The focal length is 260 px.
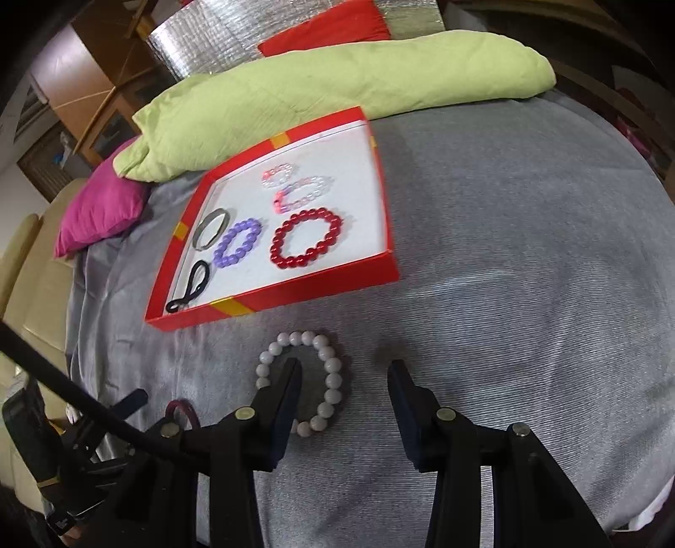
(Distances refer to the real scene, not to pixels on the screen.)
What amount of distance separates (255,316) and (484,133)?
31.2cm

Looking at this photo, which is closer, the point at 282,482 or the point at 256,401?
the point at 256,401

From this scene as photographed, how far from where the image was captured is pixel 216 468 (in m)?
0.053

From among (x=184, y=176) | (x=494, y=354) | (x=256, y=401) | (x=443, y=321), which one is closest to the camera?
(x=256, y=401)

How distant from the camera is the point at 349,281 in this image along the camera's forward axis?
168 mm

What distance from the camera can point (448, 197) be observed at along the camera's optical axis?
0.630 feet

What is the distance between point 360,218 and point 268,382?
144 mm

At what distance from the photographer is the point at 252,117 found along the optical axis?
312 mm

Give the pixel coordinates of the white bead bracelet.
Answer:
[333,380]

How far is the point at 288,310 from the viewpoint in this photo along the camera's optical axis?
0.190 m

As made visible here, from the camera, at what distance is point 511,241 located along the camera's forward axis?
154mm

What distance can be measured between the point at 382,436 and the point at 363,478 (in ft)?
0.094

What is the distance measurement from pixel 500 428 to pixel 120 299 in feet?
1.817

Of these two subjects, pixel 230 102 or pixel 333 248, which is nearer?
pixel 333 248

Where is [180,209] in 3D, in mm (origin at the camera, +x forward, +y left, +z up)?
(425, 324, 176)

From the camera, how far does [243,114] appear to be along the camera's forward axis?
307mm

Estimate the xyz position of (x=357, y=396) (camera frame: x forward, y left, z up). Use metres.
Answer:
(0.144, -0.009, -0.058)

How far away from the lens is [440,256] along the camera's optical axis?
0.168 metres
